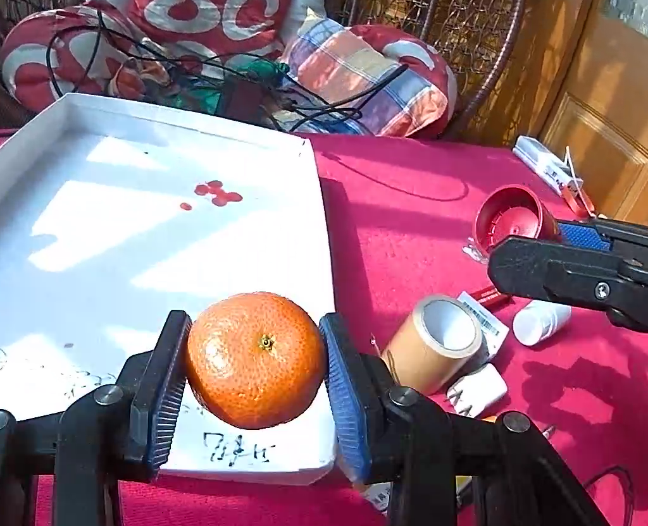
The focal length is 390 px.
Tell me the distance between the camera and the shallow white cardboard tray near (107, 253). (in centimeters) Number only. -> 23.0
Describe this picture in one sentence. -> A black gripper holds an orange citrus fruit above a shallow white tray on a bright pink cloth, with a roll of tape and other small items to the right and cushions behind.
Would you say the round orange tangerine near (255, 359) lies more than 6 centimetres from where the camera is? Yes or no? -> yes
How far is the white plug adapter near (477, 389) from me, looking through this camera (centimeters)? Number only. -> 22.8
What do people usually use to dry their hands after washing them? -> A towel
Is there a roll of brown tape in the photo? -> Yes, there is a roll of brown tape on the cloth.
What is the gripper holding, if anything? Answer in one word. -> Tangerine
